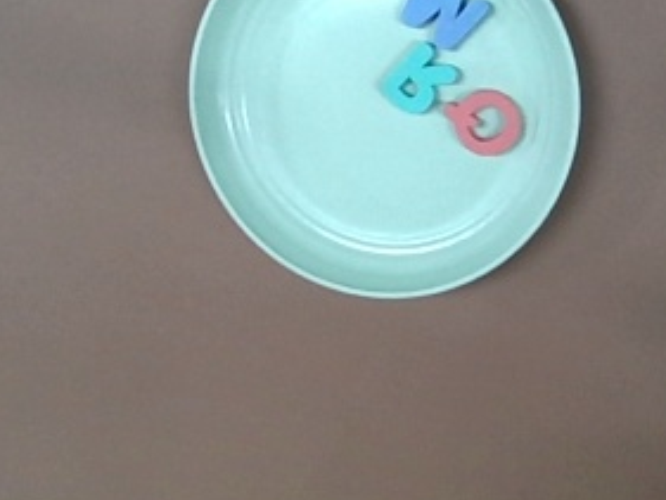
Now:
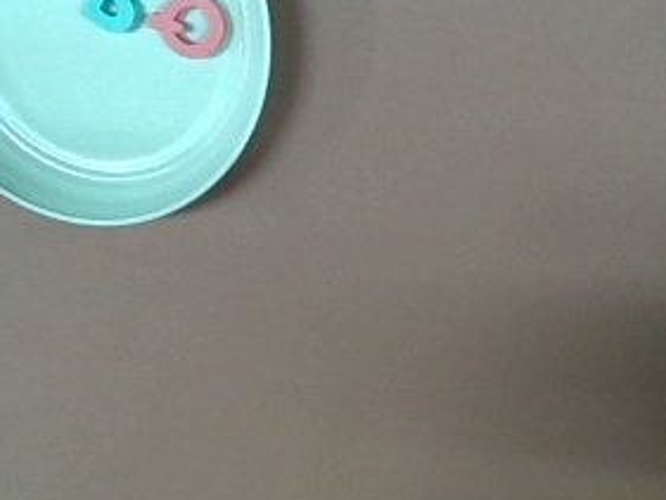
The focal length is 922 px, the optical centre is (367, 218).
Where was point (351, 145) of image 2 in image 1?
[610, 269]
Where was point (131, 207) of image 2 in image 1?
[373, 280]
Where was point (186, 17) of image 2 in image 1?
[481, 113]
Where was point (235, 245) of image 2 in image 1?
[464, 335]
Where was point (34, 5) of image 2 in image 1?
[328, 67]
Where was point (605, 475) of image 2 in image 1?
out of view
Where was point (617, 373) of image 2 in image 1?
out of view
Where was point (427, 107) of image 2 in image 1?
out of view
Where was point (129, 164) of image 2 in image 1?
[382, 237]
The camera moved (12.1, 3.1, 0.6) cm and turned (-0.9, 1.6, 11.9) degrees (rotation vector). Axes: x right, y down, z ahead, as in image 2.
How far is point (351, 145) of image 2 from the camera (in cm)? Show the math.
In image 1: (610, 269)
Lens distortion: small
Without the rotation = (610, 269) rotated by (0.9, -1.6, -11.9) degrees = (587, 206)
Parallax in x = 587 - 351 = 236 px
Pixels from centre = 587 - 367 = 220 px
Depth = (focal length · move right - pixels from centre · move ahead) / parallax = (922 · 12.1 - 220 · 0.6) / 236 = (11156.2 - 132) / 236 = 11024.2 / 236 = 46.7 cm
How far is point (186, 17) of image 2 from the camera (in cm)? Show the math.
In image 1: (481, 113)
Lens distortion: small
Without the rotation = (481, 113) rotated by (0.9, -1.6, -11.9) degrees = (430, 80)
Parallax in x = 430 - 186 = 244 px
Pixels from centre = 430 - 367 = 63 px
Depth = (focal length · move right - pixels from centre · move ahead) / parallax = (922 · 12.1 - 63 · 0.6) / 244 = (11156.2 - 37.8) / 244 = 11118.4 / 244 = 45.6 cm
